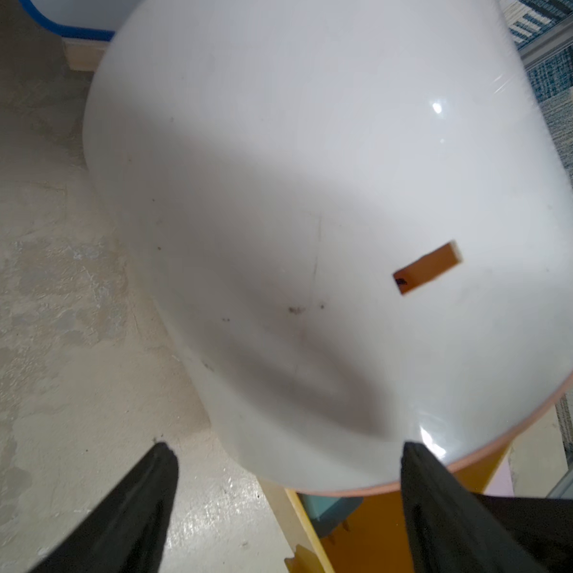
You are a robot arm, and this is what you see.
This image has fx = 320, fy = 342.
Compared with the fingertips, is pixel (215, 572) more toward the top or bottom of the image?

bottom

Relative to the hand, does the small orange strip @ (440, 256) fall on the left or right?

right

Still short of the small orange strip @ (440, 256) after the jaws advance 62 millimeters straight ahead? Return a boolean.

false

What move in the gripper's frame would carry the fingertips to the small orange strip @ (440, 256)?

right 44 millimeters, up 49 millimeters and forward 29 millimeters

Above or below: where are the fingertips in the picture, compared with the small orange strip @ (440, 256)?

below

